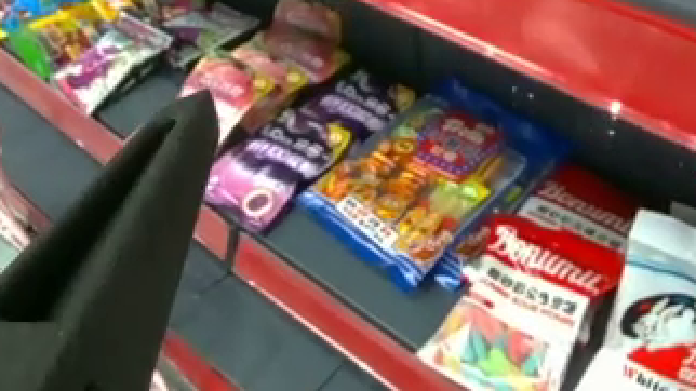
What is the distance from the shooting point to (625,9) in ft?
0.848

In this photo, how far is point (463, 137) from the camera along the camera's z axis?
750 mm

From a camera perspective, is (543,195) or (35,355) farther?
(543,195)

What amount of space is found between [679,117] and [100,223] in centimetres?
22.0

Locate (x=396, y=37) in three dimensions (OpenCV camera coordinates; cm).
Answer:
(6.2, -19.4, 86.3)

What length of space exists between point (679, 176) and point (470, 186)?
0.209 m

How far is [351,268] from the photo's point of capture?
699 millimetres

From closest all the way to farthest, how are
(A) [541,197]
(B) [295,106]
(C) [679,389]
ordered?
(C) [679,389] → (A) [541,197] → (B) [295,106]

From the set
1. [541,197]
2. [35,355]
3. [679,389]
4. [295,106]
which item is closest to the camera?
[35,355]

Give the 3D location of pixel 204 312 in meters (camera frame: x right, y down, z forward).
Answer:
(-0.219, 0.181, 1.181)

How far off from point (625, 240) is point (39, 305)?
2.130ft

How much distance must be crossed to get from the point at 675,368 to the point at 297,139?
45.6cm

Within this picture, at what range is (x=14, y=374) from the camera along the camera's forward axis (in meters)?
0.078

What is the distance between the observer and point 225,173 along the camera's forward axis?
0.788 metres

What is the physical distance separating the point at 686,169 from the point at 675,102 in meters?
0.471

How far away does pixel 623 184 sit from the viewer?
2.408ft

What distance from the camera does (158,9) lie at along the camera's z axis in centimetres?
103.5

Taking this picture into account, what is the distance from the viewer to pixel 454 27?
1.006ft

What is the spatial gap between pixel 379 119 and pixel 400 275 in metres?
0.219

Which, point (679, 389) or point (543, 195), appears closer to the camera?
point (679, 389)

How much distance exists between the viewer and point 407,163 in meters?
0.738

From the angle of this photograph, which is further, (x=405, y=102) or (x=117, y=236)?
(x=405, y=102)

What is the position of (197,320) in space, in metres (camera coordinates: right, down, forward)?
(-0.227, 0.193, 1.172)
